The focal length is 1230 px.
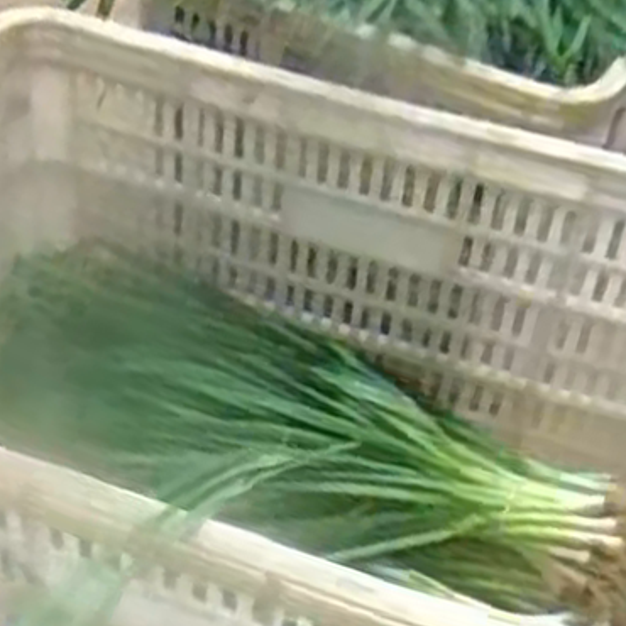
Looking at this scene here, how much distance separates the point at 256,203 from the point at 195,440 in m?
0.198

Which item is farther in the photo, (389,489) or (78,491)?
(389,489)

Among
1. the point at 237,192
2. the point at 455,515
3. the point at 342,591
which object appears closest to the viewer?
the point at 342,591

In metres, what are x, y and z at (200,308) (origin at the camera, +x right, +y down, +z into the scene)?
(-0.093, -0.003, 1.022)

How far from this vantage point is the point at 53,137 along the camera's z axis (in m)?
1.016

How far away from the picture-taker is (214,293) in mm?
1046

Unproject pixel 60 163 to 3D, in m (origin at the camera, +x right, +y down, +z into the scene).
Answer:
(-0.209, -0.123, 1.028)

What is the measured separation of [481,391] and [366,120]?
27.8 cm

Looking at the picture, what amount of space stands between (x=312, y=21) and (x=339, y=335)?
25.9cm

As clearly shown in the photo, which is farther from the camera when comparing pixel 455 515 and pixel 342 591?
pixel 455 515

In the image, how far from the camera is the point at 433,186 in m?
0.927

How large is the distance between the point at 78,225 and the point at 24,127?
93 millimetres

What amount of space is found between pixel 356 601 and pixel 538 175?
0.421 metres

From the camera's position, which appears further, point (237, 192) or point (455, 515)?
point (237, 192)

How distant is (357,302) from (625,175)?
0.251 meters

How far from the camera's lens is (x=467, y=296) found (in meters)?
0.988

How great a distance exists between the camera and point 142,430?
97.6 centimetres

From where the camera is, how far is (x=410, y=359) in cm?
105.9

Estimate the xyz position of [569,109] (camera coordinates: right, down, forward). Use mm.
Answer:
(193, -153, 960)

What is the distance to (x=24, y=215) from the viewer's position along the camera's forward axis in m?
1.051

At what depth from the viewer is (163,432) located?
0.970 metres

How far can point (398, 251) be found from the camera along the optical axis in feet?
3.196

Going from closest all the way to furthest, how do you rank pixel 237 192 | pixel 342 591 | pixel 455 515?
1. pixel 342 591
2. pixel 455 515
3. pixel 237 192
